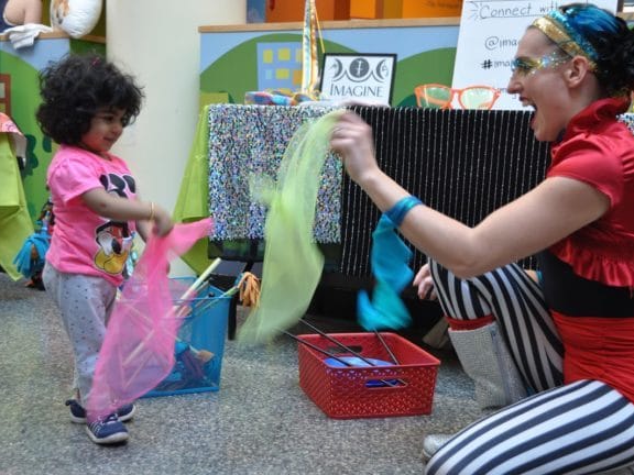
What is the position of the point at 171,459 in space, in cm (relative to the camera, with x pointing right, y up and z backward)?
(-34, -51, -169)

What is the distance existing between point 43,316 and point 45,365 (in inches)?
27.2

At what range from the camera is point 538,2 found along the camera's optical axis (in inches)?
102

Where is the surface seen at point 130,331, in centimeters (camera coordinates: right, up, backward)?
(-43, -22, -169)

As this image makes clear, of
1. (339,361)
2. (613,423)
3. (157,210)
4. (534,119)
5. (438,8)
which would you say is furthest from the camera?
(438,8)

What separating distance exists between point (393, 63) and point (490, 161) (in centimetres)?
95

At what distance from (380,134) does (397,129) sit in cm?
6

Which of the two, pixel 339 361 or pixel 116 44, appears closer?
pixel 339 361

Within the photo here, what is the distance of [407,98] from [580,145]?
1.84m

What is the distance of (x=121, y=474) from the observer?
5.28ft

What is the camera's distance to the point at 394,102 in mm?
2951

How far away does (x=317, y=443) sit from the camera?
1.79m

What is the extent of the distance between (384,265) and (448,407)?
0.72 metres

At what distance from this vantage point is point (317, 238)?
7.77ft

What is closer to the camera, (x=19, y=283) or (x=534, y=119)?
(x=534, y=119)

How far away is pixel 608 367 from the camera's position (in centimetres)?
120

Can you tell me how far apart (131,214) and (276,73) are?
1.68 meters

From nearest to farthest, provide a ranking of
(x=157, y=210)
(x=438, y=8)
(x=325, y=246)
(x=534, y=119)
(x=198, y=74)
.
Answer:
(x=534, y=119), (x=157, y=210), (x=325, y=246), (x=198, y=74), (x=438, y=8)

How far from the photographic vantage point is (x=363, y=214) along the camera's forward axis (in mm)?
2323

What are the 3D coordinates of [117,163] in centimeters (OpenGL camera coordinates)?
(-52, 19, -190)

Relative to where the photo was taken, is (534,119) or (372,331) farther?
(372,331)

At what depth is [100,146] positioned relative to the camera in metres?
1.85

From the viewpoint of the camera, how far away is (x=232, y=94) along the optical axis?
3.33m
